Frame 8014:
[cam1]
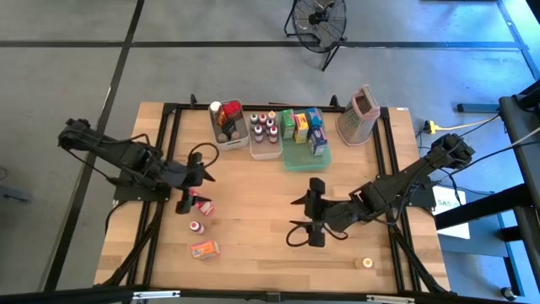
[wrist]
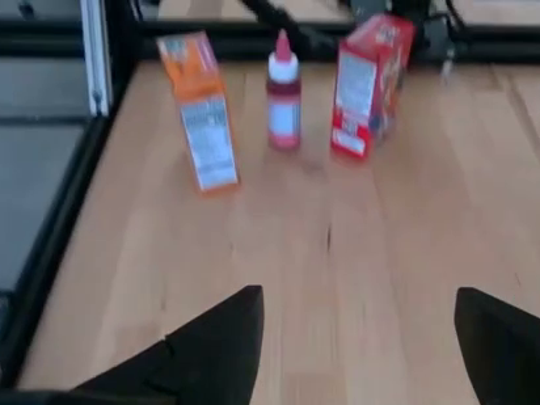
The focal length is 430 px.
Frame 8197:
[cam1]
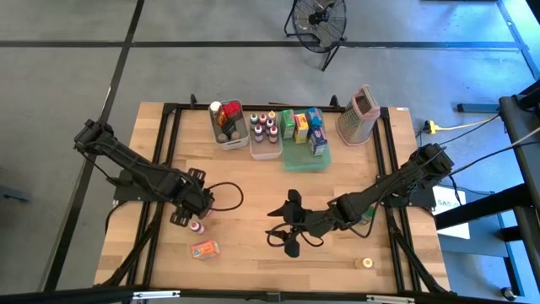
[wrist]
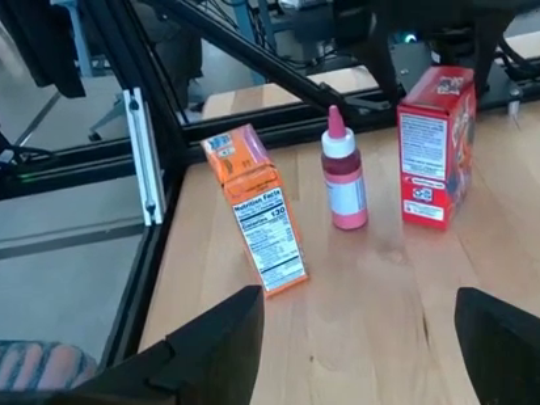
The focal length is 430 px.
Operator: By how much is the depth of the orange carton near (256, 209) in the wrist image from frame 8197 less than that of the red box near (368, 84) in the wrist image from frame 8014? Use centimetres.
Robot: 7.4 centimeters
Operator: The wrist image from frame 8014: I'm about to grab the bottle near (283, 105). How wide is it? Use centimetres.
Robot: Around 3.3 centimeters
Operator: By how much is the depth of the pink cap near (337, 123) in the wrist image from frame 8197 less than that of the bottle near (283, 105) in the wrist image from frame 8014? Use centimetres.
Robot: 7.0 centimeters
